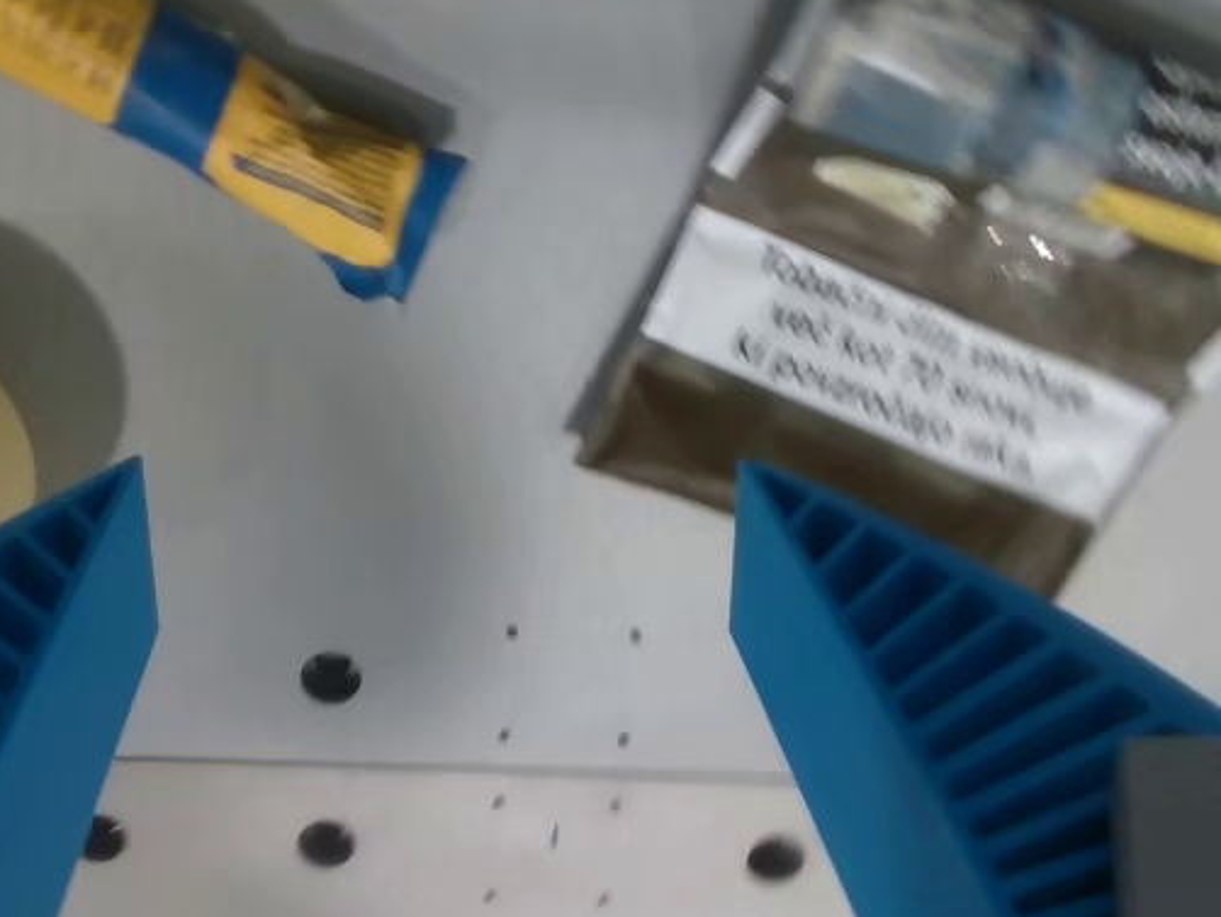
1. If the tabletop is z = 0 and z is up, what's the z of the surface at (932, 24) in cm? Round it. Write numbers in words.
three centimetres
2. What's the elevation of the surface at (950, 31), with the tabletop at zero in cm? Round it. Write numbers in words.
three centimetres
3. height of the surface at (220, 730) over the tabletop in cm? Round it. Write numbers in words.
zero centimetres
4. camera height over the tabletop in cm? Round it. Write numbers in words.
thirty-seven centimetres
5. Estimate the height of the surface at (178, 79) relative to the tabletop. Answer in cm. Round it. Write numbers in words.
three centimetres
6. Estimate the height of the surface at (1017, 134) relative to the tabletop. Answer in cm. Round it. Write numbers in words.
three centimetres
